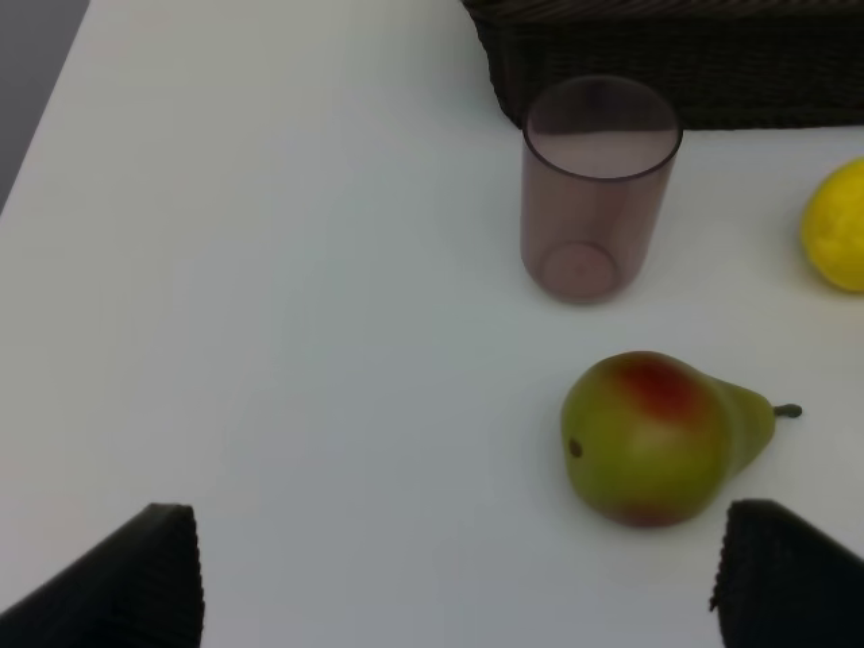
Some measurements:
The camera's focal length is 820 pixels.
A box must be placed so both the lemon and the pear are to its left in the image. Which one should it sit just beside, the lemon or the pear? Answer: the lemon
Spin the picture a full turn in its own plane. Which side of the lemon is the pear on then, left or right? Answer: left
Treating the image as a 2D array with row 0 at the bottom, is the cup in a lower-numbered row than the pear? Answer: no
Does moving the cup to the image centre require increasing its x-coordinate? Answer: no
After mirroring the image left-to-right, which would appear higher, the pear or the lemon? Answer: the lemon
